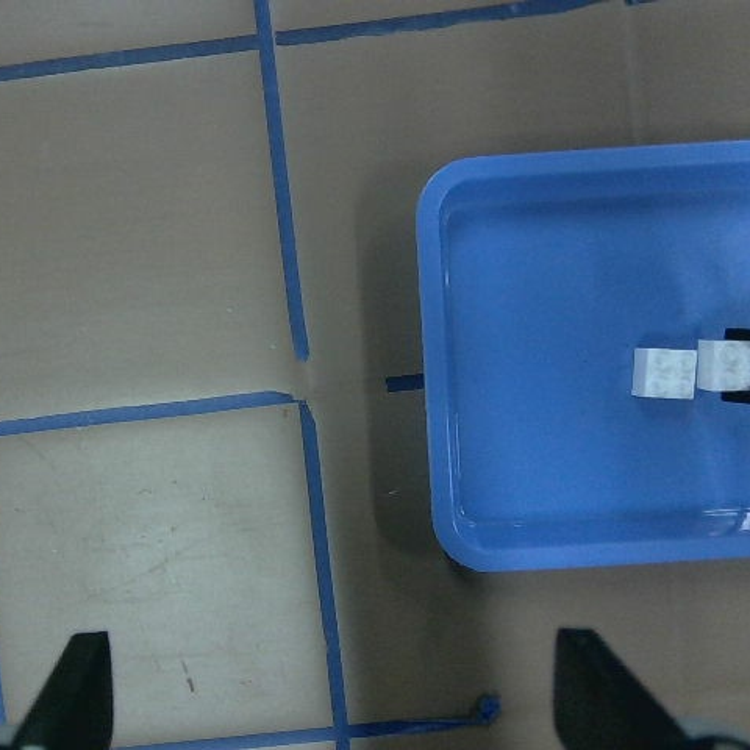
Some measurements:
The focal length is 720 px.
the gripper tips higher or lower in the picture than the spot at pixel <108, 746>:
higher
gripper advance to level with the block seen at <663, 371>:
314mm
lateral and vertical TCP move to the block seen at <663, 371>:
237mm to the right, 29mm up
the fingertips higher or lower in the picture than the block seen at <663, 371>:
lower
